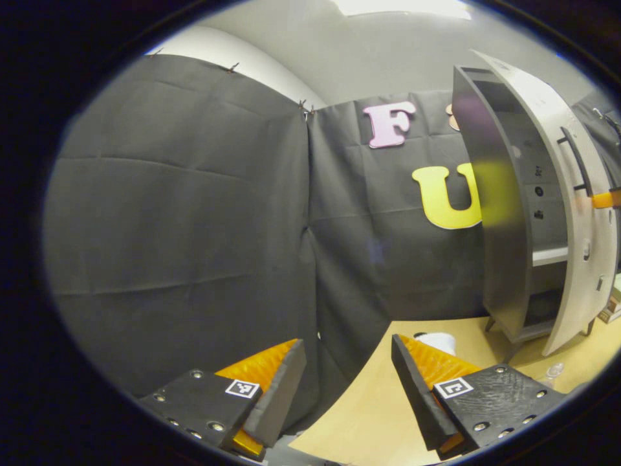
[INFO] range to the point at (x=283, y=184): 38.0 inches.
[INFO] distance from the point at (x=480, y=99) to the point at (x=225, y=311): 41.8 inches.
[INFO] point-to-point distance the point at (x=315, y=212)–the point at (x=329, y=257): 10.6 inches.
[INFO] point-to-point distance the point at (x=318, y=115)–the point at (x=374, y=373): 60.0 inches.
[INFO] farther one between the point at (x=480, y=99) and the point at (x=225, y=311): The point at (x=225, y=311).
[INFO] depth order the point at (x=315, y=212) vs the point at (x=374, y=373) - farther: The point at (x=315, y=212).
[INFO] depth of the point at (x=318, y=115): 45.3 inches.
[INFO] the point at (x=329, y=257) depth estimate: 40.0 inches.
